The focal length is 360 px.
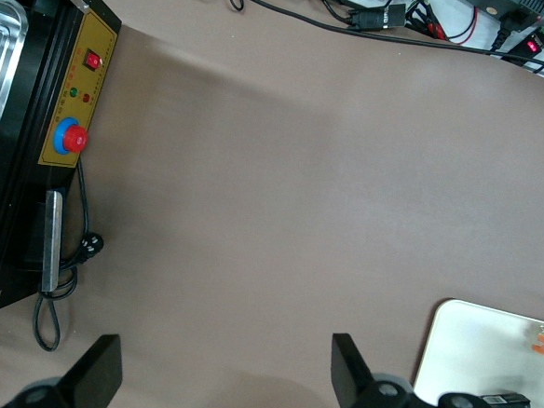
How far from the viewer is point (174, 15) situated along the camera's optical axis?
55.7cm

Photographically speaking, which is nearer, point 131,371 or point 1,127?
point 1,127

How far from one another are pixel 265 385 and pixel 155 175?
0.388m

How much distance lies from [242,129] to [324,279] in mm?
274

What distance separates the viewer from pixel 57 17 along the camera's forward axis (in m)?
0.402

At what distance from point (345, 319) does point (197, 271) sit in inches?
10.01

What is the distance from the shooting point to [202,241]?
577 mm

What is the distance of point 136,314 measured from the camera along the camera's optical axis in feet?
1.894

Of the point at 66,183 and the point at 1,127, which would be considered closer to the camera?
the point at 1,127

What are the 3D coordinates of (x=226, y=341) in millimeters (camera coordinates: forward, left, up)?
(586, 74, -225)

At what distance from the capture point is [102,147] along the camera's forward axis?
0.560 m

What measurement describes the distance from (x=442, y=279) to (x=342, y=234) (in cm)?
18.5

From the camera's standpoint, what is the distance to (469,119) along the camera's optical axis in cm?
58.2

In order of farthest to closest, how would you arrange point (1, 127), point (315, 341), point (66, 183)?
point (315, 341) → point (66, 183) → point (1, 127)

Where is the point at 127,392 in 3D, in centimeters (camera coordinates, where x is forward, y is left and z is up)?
(60.6, 24.8, -32.3)

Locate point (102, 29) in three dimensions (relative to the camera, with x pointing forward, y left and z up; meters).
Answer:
(0.486, 0.228, 0.235)

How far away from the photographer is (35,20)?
0.396m

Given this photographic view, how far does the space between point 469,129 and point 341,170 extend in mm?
218

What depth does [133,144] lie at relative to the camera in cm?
56.2

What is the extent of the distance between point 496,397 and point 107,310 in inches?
26.27

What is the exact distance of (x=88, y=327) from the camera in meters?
0.578

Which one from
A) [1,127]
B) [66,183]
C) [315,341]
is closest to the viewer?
[1,127]
